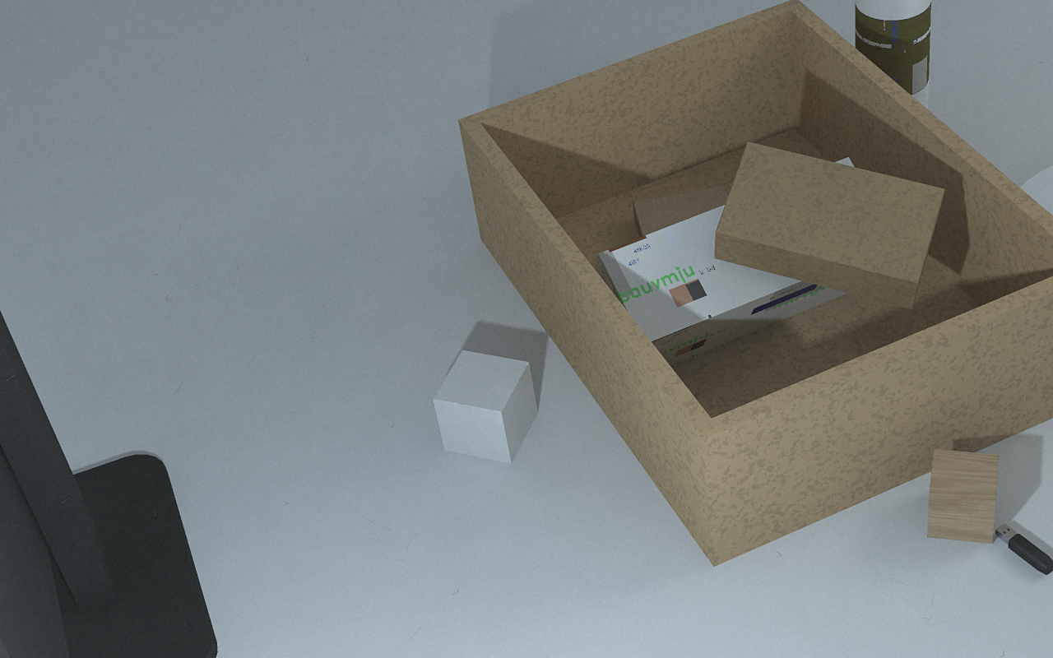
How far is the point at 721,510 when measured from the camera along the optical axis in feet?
3.59

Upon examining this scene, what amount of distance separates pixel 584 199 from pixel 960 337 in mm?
411

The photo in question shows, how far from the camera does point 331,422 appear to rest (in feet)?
4.18

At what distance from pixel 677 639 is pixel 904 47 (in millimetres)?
556

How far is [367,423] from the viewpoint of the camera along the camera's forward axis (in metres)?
1.27

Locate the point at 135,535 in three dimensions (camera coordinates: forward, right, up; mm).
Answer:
(1201, -273, -144)

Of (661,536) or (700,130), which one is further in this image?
(700,130)

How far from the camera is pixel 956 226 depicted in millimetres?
1261

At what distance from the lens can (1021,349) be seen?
1.12 meters

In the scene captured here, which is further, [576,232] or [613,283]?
[576,232]

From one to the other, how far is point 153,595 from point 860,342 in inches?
21.01

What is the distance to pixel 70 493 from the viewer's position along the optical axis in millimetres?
1092

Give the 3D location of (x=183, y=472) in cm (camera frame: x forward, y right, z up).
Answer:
(125.5, -25.0, -10.5)

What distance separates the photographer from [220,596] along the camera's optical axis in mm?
1162

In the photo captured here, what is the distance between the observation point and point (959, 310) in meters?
1.27

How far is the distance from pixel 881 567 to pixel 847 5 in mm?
674

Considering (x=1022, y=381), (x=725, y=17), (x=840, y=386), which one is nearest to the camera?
(x=840, y=386)
